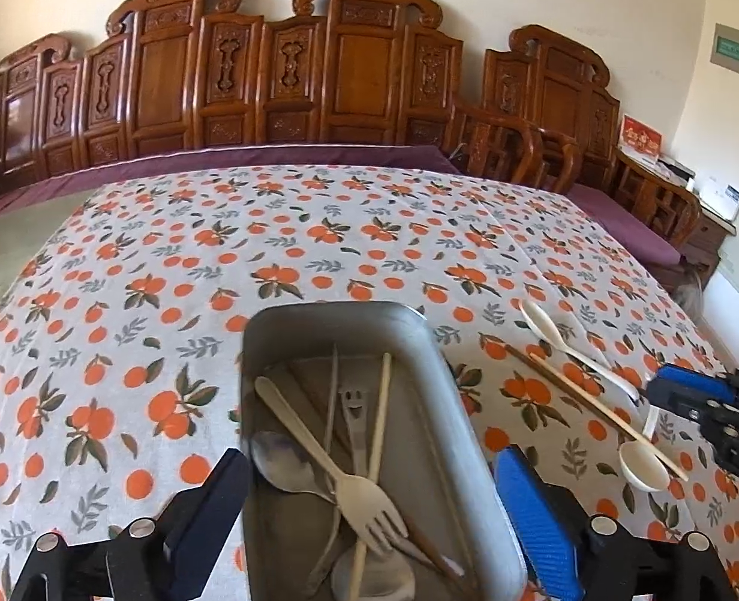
how far away is the surface at (456, 358) from the camera in this shot
I need it in centimetres. Tell me briefly.
=> 29.8 centimetres, roughly.
Give the depth of the orange-print tablecloth @ (93, 330) relative to the camera. I need it in centimetres. Tell me briefly.
=> Looks like 27.3 centimetres.
Can you tell how far the metal tray @ (422, 365) is from the camera? I need it in centimetres. Tell me briefly.
=> Around 25.0 centimetres.
is the pale fork @ (336, 471) closer than 10 centimetres to the camera
(yes/no)
=> No
Which is closer to the camera if you compare the white spoon @ (546, 326) and the smiley-faced utensil @ (354, 411)? Tell me briefly.
=> The smiley-faced utensil, it seems.
Give me the range from the camera to the long-handled ladle spoon @ (642, 468). I need it in centimetres. Tell me briefly.
=> I'd say 20.8 centimetres.
